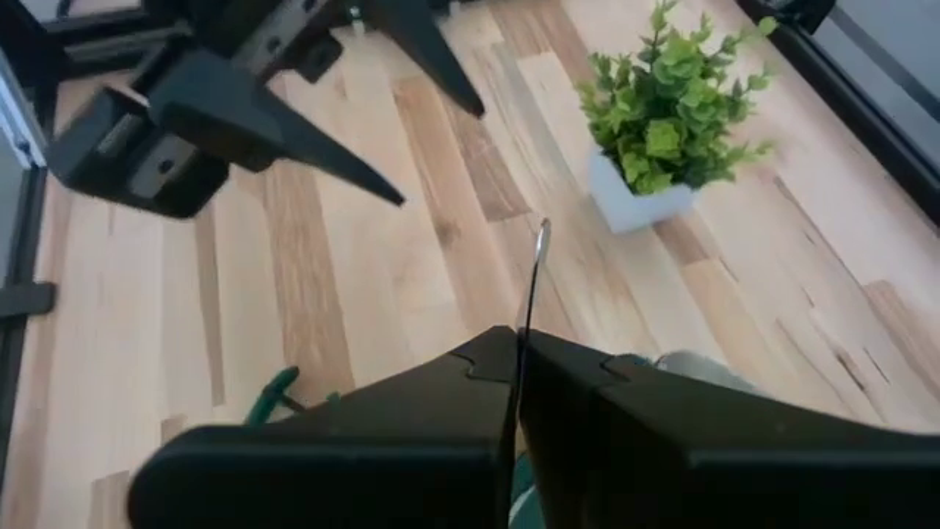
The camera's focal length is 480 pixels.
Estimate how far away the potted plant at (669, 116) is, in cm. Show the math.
Real span ≈ 9.8 cm
Edges: (586, 113), (742, 120)
Span in pixels = √((742 - 586)² + (120 - 113)²) = 156 px
Distance = focal length × real span / span in pixels = 480 × 9.8 / 156 = 30.2 cm
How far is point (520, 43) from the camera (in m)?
0.509
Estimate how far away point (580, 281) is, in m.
0.378
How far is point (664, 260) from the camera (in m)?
0.387
